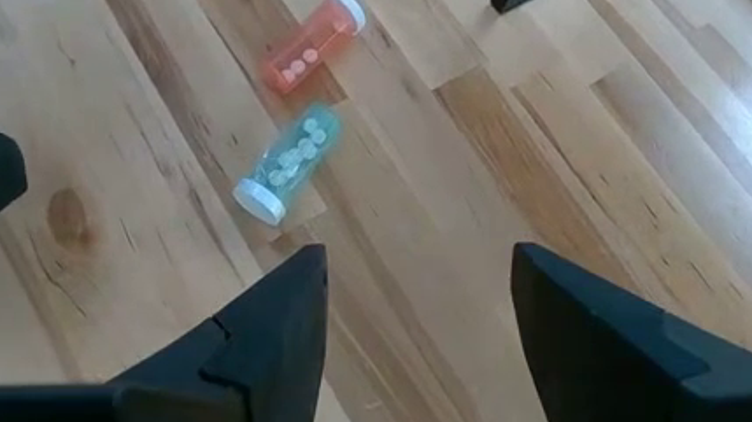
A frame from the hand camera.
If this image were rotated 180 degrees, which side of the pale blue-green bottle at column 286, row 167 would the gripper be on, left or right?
left
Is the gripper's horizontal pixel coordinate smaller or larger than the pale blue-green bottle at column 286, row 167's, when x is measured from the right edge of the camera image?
smaller
